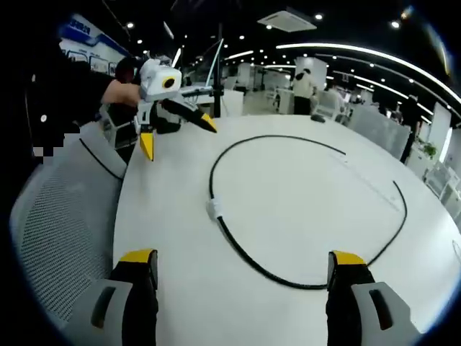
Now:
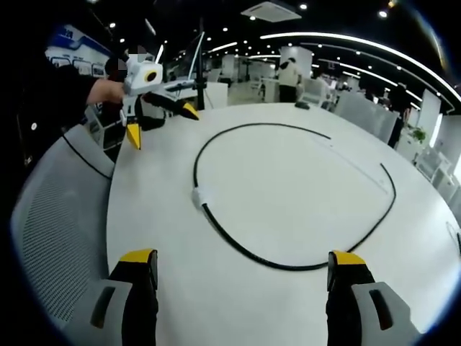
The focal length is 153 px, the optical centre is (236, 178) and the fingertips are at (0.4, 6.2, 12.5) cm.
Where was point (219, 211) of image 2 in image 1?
[235, 224]
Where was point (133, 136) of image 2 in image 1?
[146, 147]
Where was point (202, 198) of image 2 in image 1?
[217, 210]
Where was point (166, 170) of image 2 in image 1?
[180, 177]
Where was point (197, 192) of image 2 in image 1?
[213, 204]
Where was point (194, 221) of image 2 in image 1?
[206, 232]
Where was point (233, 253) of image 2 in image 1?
[244, 266]
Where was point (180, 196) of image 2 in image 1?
[194, 206]
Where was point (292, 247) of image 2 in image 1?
[301, 265]
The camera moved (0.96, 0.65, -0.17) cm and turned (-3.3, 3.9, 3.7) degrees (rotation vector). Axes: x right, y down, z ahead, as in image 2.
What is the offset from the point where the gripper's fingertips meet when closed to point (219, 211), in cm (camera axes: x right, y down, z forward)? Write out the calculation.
In image 1: (235, 224)
Lens distortion: small
Corrected for the turn = (235, 224) rotated by (3.3, -3.9, -3.7) degrees = (227, 215)
Parallax in x = 227 - 219 = 8 px, too small to triangulate
Depth by eye ≈ 21.9 cm
Right of the camera = (x - centre x) · depth / focal length = (219 - 236) · 21.9 / 153 = -2.4 cm
Down from the camera = (y - centre y) · depth / focal length = (211 - 178) · 21.9 / 153 = 4.7 cm
Offset = (right, down, depth) - fingertips = (-2.4, 4.7, 21.9) - (0.4, 6.2, 12.5) = (-2.8, -1.5, 9.4) cm
Between the fingers? no
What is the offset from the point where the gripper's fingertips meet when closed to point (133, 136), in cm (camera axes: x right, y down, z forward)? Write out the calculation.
In image 1: (146, 147)
Lens distortion: too large to triangulate
Depth by eye ≈ 20.9 cm
Right of the camera ≈ -17.5 cm
Down from the camera ≈ -7.2 cm
Offset = (right, down, depth) - fingertips = (-17.5, -7.2, 20.9) - (0.4, 6.2, 12.5) = (-17.9, -13.4, 8.4) cm
Between the fingers? no
